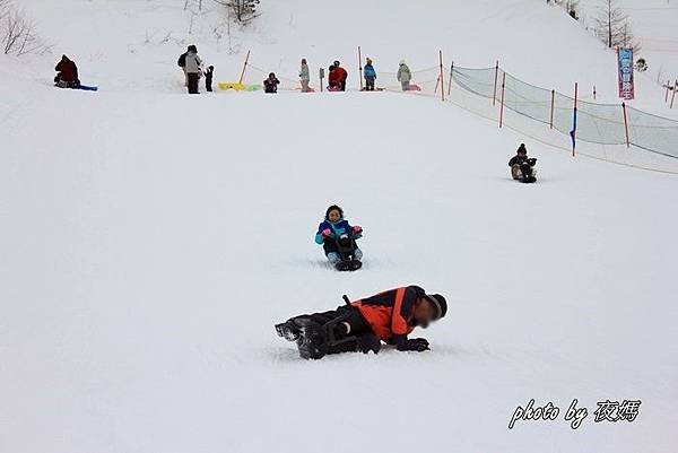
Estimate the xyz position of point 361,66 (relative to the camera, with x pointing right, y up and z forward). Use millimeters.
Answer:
(908, 6609, 33000)

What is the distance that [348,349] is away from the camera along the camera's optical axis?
5871 millimetres

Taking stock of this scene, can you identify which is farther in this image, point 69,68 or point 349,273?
point 69,68

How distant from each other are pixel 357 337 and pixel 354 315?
164mm

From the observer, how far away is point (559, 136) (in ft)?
77.0

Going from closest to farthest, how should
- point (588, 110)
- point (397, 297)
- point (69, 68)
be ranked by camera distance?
point (397, 297), point (69, 68), point (588, 110)

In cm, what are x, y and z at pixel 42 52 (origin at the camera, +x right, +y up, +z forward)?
(-904, 530, 2442)

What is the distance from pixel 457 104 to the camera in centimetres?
2484

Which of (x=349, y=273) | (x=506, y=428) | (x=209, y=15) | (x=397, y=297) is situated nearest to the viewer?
(x=506, y=428)

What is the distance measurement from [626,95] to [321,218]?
76.2 feet

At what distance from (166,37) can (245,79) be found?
12.4 feet

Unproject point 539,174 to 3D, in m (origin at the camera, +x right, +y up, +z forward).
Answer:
(4.40, 1.14, 17.56)

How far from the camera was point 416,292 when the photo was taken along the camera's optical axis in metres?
6.10

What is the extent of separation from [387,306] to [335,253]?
371 centimetres

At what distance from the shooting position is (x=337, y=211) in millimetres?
9781

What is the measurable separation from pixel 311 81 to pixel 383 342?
26250mm

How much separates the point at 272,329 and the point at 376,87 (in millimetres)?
24627

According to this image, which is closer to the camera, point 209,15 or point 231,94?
point 231,94

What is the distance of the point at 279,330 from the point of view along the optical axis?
5.87m

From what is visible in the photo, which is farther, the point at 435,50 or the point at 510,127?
the point at 435,50

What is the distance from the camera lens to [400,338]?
6.01m

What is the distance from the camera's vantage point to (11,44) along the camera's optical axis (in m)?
23.1

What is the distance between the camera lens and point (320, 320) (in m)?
5.93
